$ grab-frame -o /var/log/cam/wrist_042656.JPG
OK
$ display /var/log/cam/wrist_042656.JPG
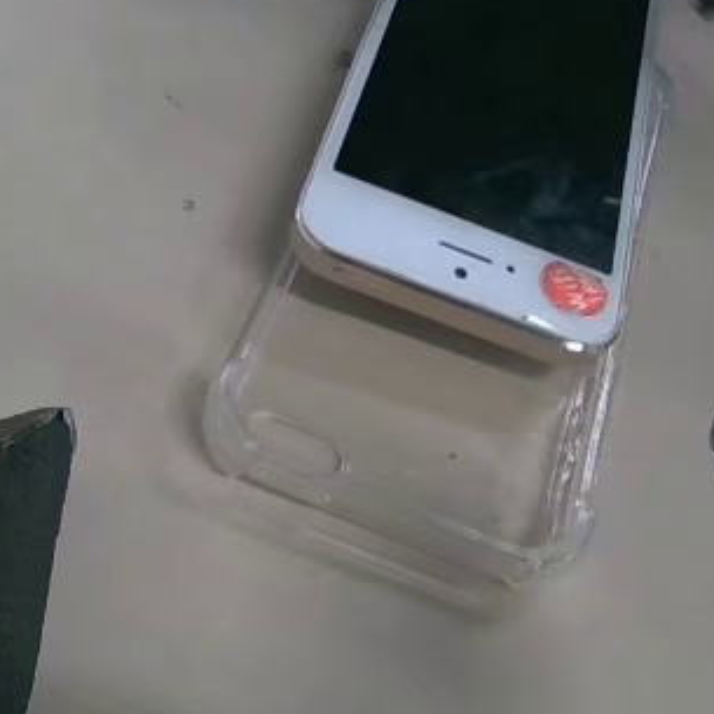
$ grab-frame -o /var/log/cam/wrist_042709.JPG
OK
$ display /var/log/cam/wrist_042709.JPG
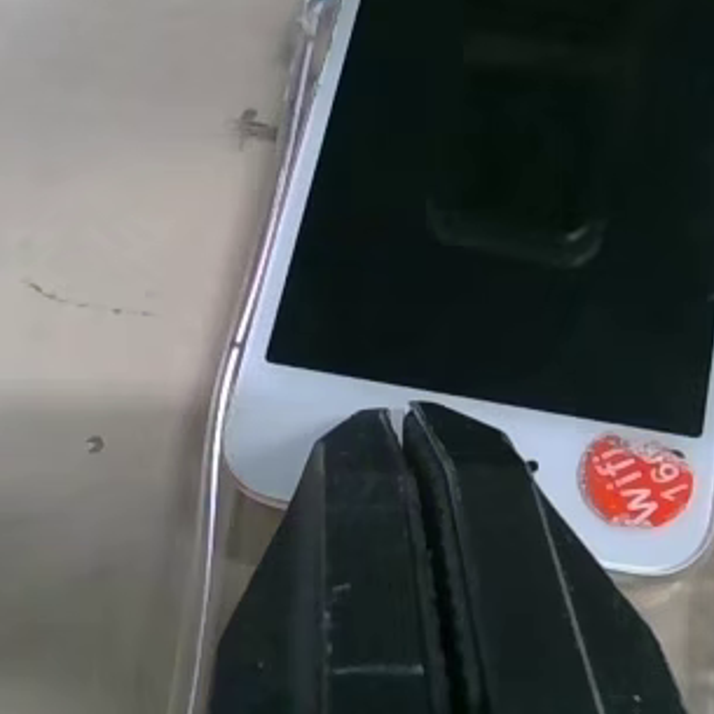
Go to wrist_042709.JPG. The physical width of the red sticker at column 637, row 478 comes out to 1.2cm.
